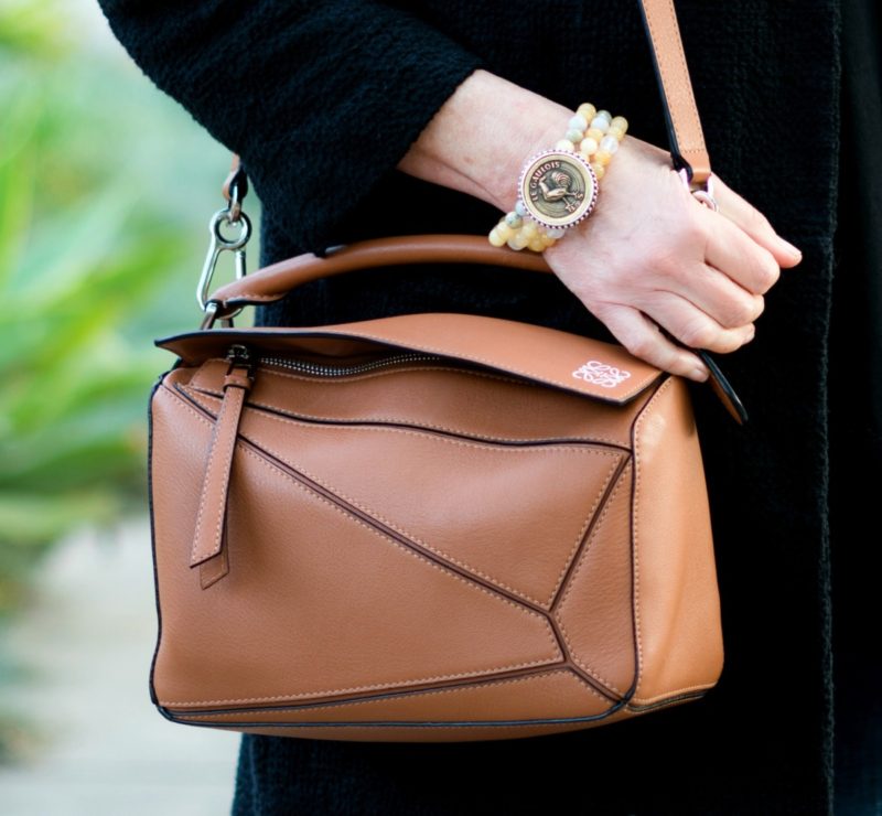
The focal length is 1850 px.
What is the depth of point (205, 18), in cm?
90.8
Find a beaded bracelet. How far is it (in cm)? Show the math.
Position in the image: (561, 182)
Edge pixels: (512, 248), (611, 115)
Size in pixels = √((611 - 512)² + (248 - 115)²) = 166 px
True size ≈ 7.8 cm
Distance from the camera = focal length · true size / size in pixels = 1850 · 7.8 / 166 = 86.9 cm
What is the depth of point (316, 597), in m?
0.88
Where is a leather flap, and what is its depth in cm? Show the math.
Position in the image: (451, 343)
Edge pixels: (156, 343), (658, 369)
Size in pixels = √((658 - 156)² + (369 - 343)²) = 503 px
True size ≈ 23.8 cm
Distance from the camera = focal length · true size / size in pixels = 1850 · 23.8 / 503 = 87.5 cm
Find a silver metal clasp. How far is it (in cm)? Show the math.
Position in the image: (222, 247)
Edge pixels: (206, 315), (237, 202)
Size in pixels = √((237 - 206)² + (315 - 202)²) = 117 px
True size ≈ 6.2 cm
Distance from the camera = focal length · true size / size in pixels = 1850 · 6.2 / 117 = 98.0 cm
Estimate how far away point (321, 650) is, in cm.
87.7
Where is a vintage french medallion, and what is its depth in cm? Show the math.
Position in the image: (558, 189)
Edge pixels: (526, 164), (589, 212)
Size in pixels = √((589 - 526)² + (212 - 164)²) = 79 px
True size ≈ 3.7 cm
Distance from the camera = focal length · true size / size in pixels = 1850 · 3.7 / 79 = 86.6 cm
